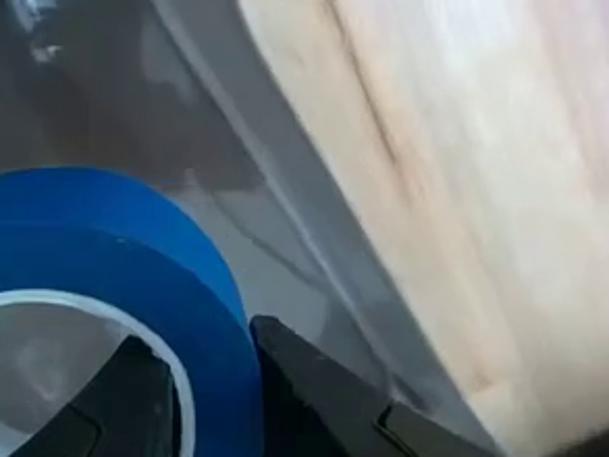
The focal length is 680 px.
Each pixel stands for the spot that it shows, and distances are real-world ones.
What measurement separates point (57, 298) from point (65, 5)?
0.109 meters

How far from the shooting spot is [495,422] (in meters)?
0.240

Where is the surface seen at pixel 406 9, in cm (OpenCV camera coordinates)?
(2.6, -5.8, 18.9)

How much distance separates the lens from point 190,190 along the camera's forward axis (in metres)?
0.188

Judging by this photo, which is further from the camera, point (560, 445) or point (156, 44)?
point (560, 445)

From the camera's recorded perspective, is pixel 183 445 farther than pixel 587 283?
No

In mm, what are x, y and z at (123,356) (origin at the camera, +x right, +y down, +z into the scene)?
(-23, 17, 85)

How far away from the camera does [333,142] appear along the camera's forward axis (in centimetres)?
19.5

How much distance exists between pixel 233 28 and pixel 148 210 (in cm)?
9.8

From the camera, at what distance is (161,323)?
8.6cm

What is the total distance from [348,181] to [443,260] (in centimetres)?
4.0

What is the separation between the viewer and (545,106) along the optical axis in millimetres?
208

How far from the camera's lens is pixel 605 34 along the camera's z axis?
0.207 metres

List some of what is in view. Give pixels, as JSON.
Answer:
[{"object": "blue tape roll", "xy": [42, 347]}, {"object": "grey see-through bin", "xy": [19, 100]}]

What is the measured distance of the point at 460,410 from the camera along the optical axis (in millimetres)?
235

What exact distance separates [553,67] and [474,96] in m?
0.023

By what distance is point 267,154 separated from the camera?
191mm

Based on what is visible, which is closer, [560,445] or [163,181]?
[163,181]
